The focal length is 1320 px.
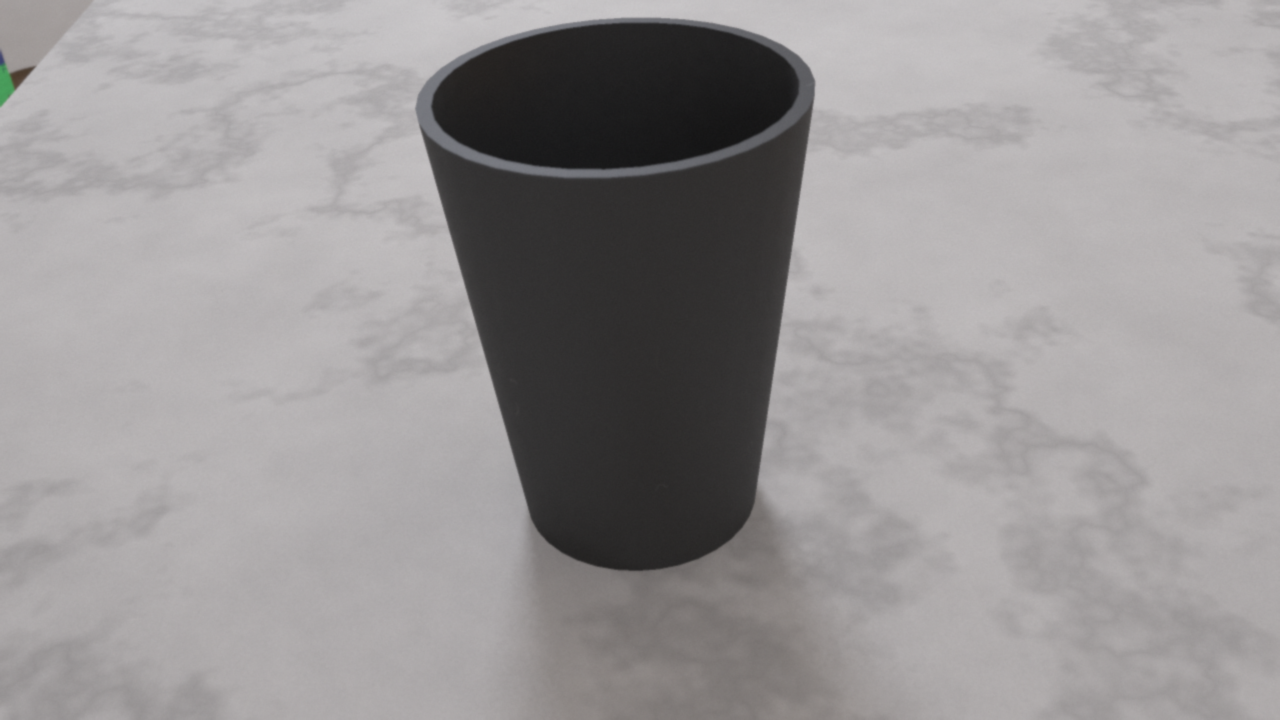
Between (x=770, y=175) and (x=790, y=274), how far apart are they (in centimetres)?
15.4

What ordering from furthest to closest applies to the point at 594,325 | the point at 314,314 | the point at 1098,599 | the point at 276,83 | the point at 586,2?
the point at 586,2 → the point at 276,83 → the point at 314,314 → the point at 1098,599 → the point at 594,325

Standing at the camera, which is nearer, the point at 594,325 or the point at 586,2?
the point at 594,325

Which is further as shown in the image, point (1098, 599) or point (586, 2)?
point (586, 2)

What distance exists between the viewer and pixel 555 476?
27.6 centimetres

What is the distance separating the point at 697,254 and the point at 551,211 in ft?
0.091

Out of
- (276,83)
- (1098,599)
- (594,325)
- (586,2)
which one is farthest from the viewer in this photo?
(586,2)

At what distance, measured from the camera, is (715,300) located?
24.5 centimetres

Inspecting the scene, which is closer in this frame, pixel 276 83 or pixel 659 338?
pixel 659 338

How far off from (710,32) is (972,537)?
12.4 cm

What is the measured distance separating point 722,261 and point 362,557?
0.374ft

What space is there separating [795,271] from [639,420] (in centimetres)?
14.4

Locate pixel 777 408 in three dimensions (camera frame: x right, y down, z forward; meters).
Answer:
(0.035, 0.012, 0.335)

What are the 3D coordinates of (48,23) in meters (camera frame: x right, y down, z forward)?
(-1.464, -0.833, 3.270)

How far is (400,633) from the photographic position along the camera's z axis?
0.277m

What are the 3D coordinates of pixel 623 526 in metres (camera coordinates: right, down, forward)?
(-0.003, 0.035, 0.279)

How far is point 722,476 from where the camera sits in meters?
0.278

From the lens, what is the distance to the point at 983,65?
0.510 m

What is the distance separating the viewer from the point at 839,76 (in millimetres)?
509

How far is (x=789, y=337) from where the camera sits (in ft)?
1.185

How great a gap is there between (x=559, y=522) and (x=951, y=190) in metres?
0.204

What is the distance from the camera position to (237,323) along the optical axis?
0.382m

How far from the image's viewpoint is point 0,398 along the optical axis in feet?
1.169
